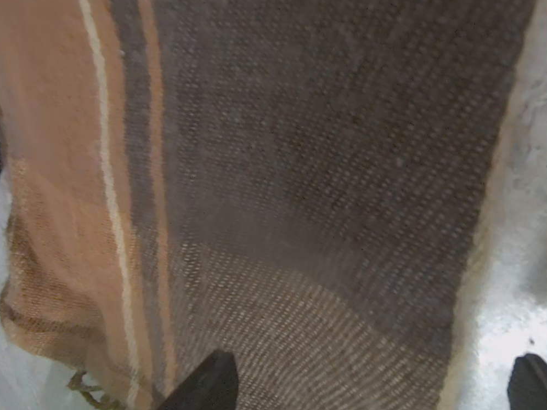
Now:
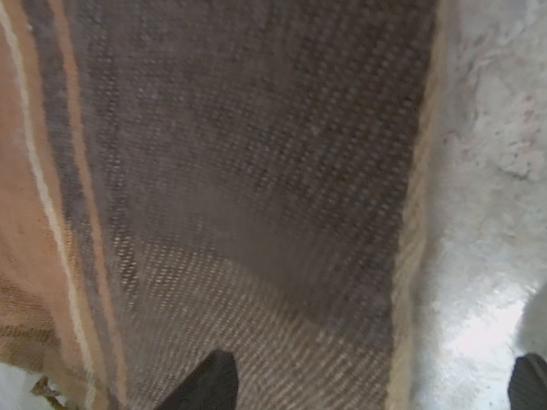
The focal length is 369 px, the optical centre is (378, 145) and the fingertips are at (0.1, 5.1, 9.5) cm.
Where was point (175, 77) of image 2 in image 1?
[260, 104]
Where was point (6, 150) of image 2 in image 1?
[77, 158]
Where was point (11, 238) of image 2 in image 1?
[66, 239]
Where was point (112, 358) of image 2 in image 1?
[162, 356]
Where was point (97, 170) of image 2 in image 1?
[172, 182]
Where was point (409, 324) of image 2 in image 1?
[462, 335]
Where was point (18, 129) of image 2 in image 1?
[95, 141]
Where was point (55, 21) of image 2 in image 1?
[147, 48]
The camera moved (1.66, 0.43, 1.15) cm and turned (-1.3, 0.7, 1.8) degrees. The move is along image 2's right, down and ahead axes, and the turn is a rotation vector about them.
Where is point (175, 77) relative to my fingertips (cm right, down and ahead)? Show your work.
Match in image 1: (260, 104)
Lens distortion: small
With the camera's turn undone = (260, 104) rotated by (1.3, -0.7, -1.8) degrees = (253, 99)
Shift in x = 253 - 175 = 78 px
Pixels from centre = 253 - 378 = -125 px
Depth = (focal length * move right - pixels from centre * move ahead) / shift = (369 * 1.66 - (-125) * 1.15) / 78 = (612.54 - (-143.75)) / 78 = 756.29 / 78 = 9.7 cm
Right of the camera = (x - centre x) * depth / focal length = (175 - 378) * 9.7 / 369 = -5.3 cm
Down from the camera = (y - centre y) * depth / focal length = (77 - 145) * 9.7 / 369 = -1.8 cm
Offset = (right, down, depth) - fingertips = (-5.3, -1.8, 9.7) - (0.1, 5.1, 9.5) = (-5.4, -6.9, 0.2) cm
Is that point where the fingertips would close? no
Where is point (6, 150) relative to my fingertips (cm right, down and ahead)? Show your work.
Match in image 1: (77, 158)
Lens distortion: small
With the camera's turn undone = (77, 158) rotated by (1.3, -0.7, -1.8) degrees = (70, 159)
Shift in x = 70 - 6 = 64 px
Pixels from centre = 70 - 378 = -308 px
Depth = (focal length * move right - pixels from centre * move ahead) / shift = (369 * 1.66 - (-308) * 1.15) / 64 = (612.54 - (-354.2)) / 64 = 966.74 / 64 = 15.1 cm
Right of the camera = (x - centre x) * depth / focal length = (6 - 378) * 15.1 / 369 = -15.2 cm
Down from the camera = (y - centre y) * depth / focal length = (150 - 145) * 15.1 / 369 = 0.2 cm
Offset = (right, down, depth) - fingertips = (-15.2, 0.2, 15.1) - (0.1, 5.1, 9.5) = (-15.3, -4.9, 5.6) cm
Is that point where the fingertips would close? no
